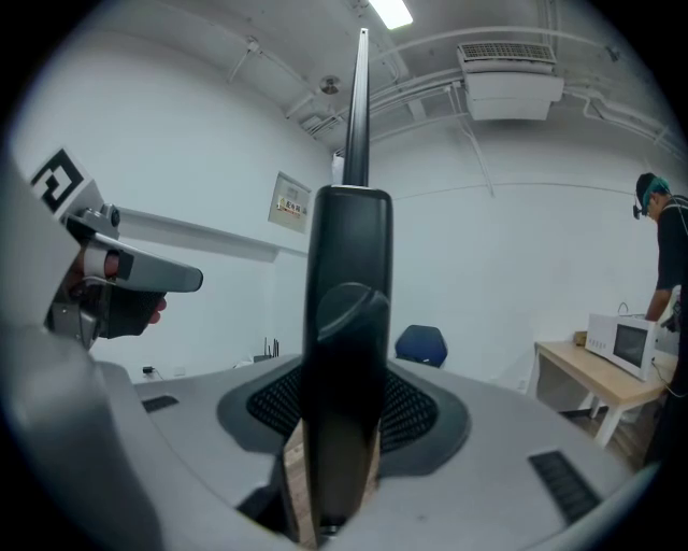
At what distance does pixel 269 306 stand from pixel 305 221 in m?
1.027

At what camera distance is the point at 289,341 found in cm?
165.0

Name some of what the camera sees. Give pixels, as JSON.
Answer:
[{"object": "black frame bar", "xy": [349, 312]}]

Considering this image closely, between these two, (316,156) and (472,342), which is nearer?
(472,342)

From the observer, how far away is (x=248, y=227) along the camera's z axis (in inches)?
48.41

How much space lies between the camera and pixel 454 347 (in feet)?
4.112

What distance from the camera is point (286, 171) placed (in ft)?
4.948

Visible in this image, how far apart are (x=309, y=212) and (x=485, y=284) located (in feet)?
6.479

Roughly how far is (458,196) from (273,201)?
184.3 cm

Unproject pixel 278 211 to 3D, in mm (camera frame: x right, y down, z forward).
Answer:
(-676, -648, 1515)

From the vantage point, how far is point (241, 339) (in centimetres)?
131.0

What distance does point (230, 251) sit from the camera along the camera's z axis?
125.4 cm

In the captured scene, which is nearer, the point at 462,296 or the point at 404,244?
the point at 462,296

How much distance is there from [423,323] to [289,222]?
169.7 cm

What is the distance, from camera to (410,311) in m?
1.528

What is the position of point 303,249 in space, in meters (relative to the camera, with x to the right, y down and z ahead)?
(-0.462, -0.289, 1.739)

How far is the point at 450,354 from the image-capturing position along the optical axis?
4.131 feet

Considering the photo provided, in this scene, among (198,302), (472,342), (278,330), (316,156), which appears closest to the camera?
(198,302)
